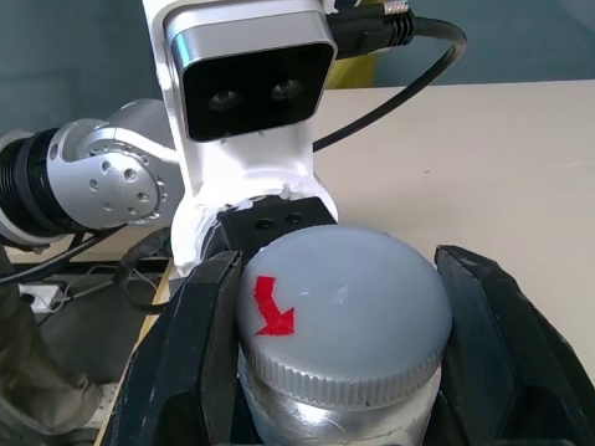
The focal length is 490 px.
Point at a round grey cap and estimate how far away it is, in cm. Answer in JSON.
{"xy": [345, 314], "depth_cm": 10.8}
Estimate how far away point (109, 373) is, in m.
1.31
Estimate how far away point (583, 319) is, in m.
0.34
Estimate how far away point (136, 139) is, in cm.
23.1
